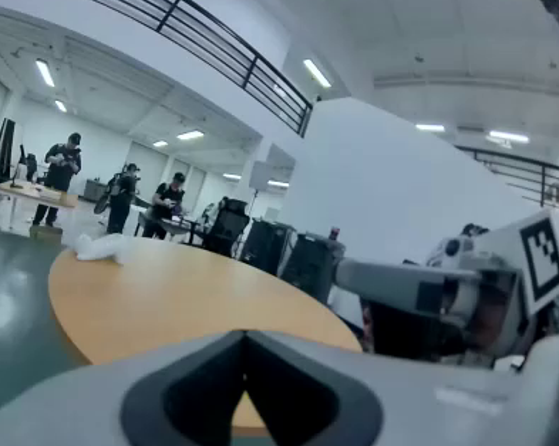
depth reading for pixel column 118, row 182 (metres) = 3.06
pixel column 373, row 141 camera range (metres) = 3.07
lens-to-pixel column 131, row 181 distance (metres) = 3.20
